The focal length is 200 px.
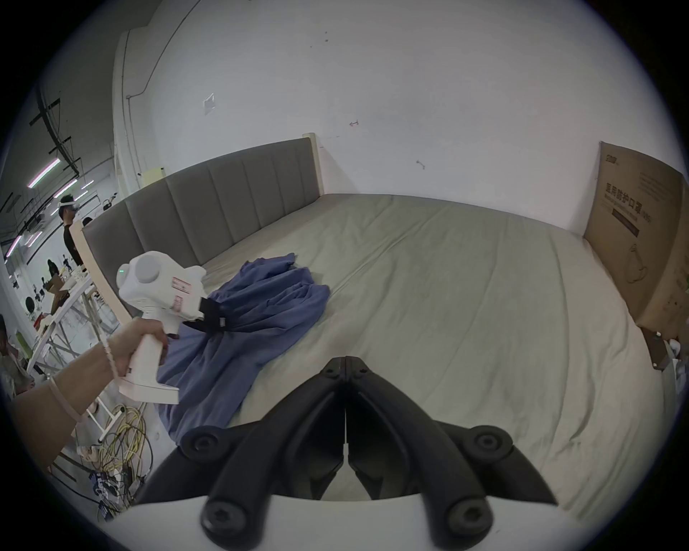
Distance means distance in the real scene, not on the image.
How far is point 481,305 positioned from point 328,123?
1.117 meters

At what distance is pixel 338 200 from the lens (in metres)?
1.005

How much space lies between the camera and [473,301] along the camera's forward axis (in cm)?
35.2

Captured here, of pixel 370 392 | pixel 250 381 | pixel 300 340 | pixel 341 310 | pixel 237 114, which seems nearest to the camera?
pixel 370 392

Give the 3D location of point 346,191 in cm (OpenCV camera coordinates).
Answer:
(1.1, -49.3, 112.0)

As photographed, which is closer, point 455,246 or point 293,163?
point 455,246

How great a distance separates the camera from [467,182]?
76.9 centimetres

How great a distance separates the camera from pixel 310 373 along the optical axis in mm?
286

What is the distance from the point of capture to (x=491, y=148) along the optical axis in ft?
2.023

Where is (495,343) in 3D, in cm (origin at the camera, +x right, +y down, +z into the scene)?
(25.4, 11.4, 27.0)

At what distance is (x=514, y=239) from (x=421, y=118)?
65.1 cm

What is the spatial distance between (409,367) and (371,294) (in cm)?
17.5

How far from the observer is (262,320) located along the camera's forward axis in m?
0.372

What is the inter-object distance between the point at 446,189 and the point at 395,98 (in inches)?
19.63

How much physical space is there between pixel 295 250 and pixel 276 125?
1.037 m

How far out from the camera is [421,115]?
689 millimetres

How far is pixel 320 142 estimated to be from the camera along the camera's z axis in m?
1.000

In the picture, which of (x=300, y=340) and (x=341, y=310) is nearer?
(x=300, y=340)

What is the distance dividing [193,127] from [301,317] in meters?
2.441

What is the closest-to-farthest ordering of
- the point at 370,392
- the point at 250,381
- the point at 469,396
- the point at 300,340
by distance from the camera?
the point at 370,392 < the point at 469,396 < the point at 250,381 < the point at 300,340

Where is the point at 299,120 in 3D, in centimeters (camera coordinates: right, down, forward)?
(-26.5, -92.2, 96.3)

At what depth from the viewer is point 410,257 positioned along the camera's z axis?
0.502 m

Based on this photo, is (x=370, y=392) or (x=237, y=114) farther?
(x=237, y=114)
